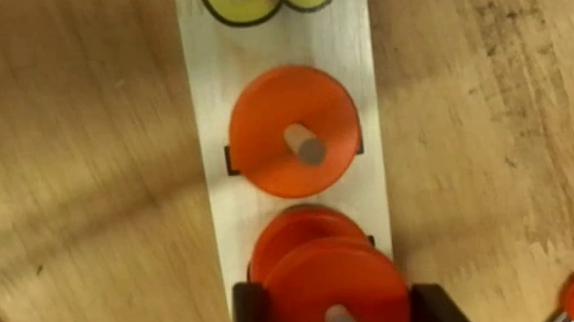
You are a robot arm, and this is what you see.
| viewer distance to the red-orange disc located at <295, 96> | 7.6 in. |
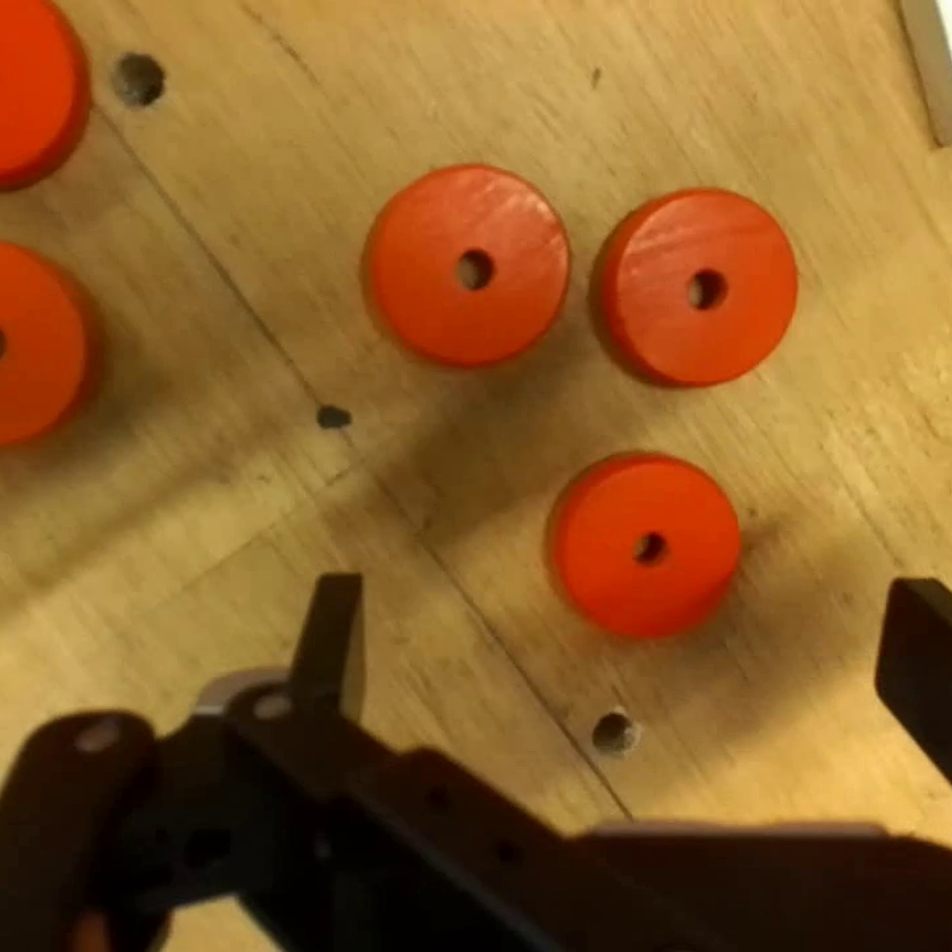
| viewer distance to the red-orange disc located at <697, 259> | 7.0 in. |
